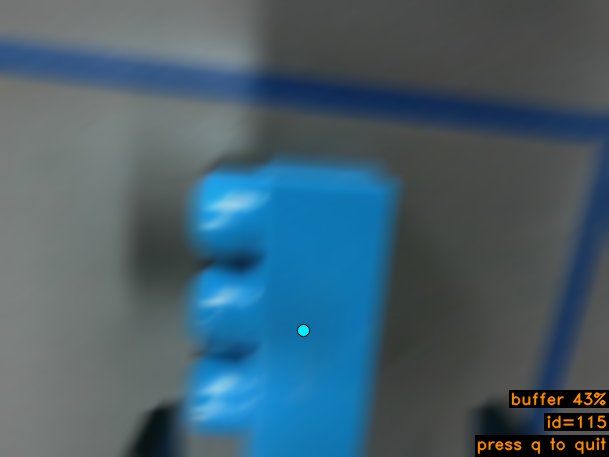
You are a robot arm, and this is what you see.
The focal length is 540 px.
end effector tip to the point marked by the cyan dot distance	3 centimeters
